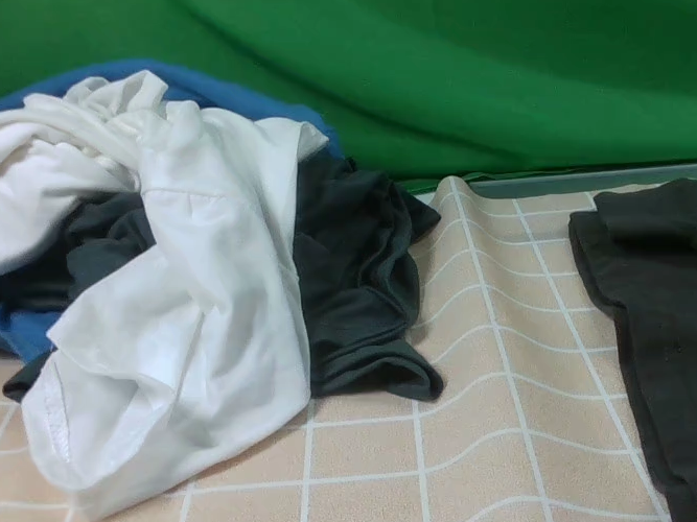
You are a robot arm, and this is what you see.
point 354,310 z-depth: 48 centimeters.
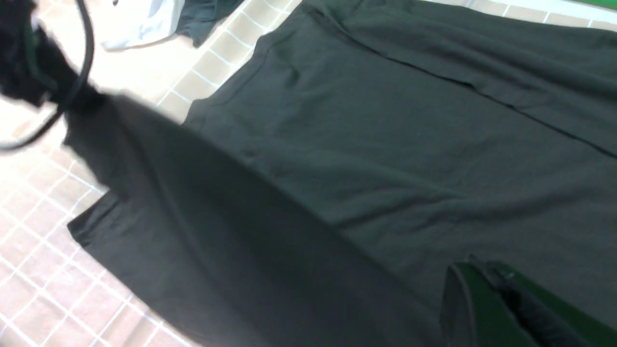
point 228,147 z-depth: 50 centimeters.
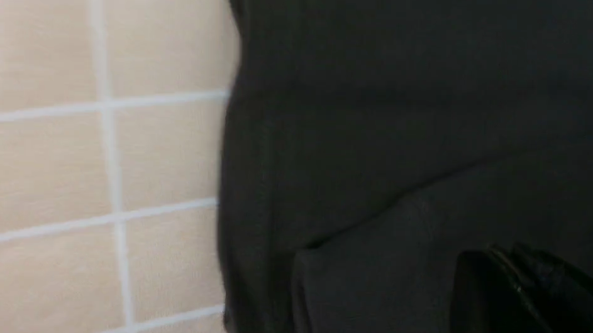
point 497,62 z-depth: 22 centimeters.
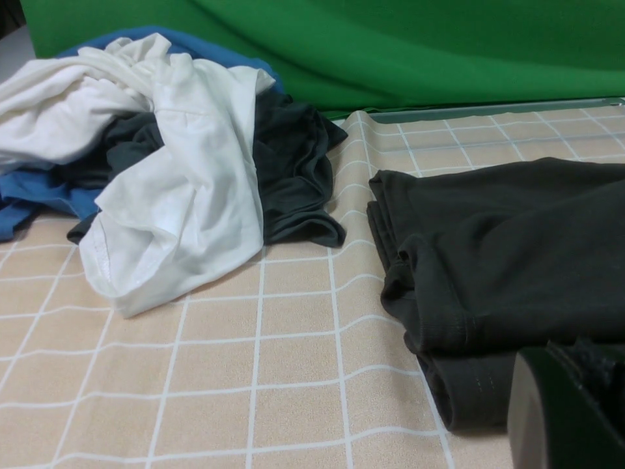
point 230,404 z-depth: 31 centimeters.
